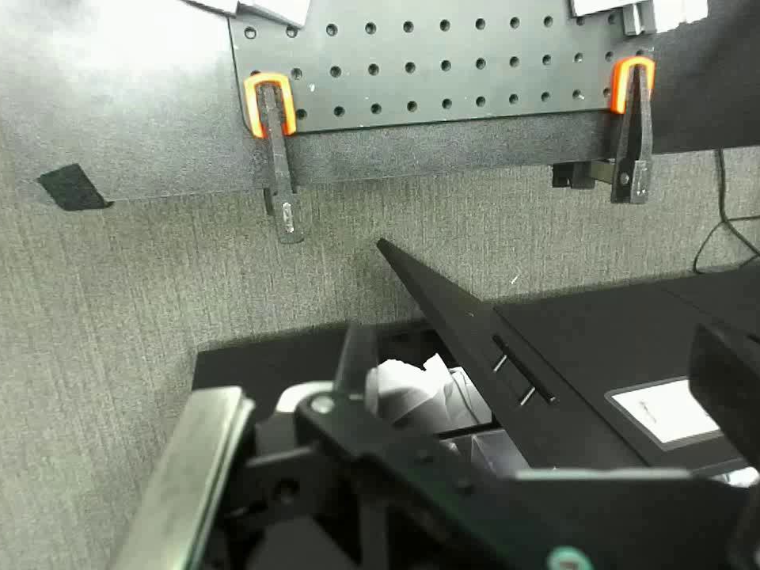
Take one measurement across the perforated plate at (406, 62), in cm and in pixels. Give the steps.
Physical size ≈ 29.6 cm
Edges: (237, 71), (646, 39)
Size in pixels = √((646 - 237)² + (71 - 39)²) = 410 px
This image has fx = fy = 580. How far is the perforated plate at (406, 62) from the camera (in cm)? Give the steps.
Depth = focal length × physical size / size in pixels = 580 × 29.6 / 410 = 41.9 cm
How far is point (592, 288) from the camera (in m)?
1.447
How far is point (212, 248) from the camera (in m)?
1.157
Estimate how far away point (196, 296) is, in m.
1.177
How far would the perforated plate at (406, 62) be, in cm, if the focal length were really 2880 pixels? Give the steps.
Depth = focal length × physical size / size in pixels = 2880 × 29.6 / 410 = 207.9 cm
